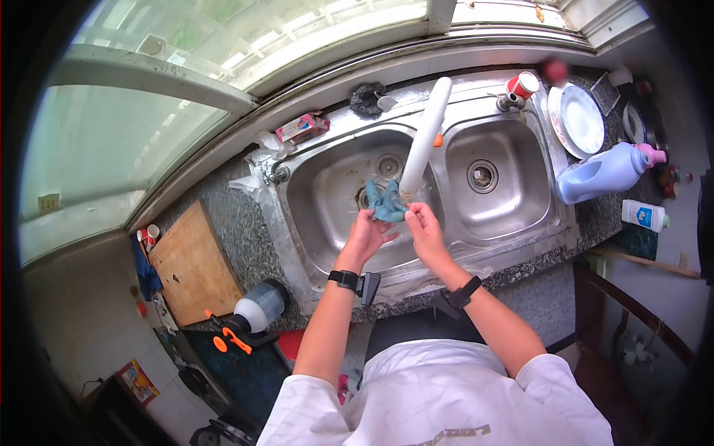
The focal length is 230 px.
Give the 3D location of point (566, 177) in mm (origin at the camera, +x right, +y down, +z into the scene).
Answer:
(489, -127, 397)

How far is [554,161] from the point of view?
44.6 cm

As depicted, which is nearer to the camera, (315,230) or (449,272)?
(449,272)

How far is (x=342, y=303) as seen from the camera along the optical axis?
416mm

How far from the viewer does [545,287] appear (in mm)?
1211

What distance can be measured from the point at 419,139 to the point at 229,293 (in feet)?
2.509

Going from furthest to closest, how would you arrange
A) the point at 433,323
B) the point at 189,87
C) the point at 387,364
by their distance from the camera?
the point at 433,323
the point at 387,364
the point at 189,87

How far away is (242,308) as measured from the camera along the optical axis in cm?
49.9

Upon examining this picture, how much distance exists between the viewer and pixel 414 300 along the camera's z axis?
0.594 metres

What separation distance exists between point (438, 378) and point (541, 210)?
53.0cm

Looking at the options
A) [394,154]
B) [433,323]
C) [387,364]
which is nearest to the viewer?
[387,364]

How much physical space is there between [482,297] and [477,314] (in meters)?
0.034

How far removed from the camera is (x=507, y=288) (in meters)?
1.238

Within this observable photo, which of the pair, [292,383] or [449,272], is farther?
[449,272]

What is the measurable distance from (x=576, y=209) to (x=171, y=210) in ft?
4.594

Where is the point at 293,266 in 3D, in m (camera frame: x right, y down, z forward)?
(-0.216, 0.109, 0.629)

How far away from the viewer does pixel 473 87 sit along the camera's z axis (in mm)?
449

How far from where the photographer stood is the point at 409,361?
0.434 meters

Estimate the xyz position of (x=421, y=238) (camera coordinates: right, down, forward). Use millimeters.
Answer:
(95, 18, 405)

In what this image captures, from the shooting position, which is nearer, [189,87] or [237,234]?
[189,87]

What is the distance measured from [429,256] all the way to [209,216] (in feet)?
2.268

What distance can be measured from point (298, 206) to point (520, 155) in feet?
2.270

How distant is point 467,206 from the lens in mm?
667
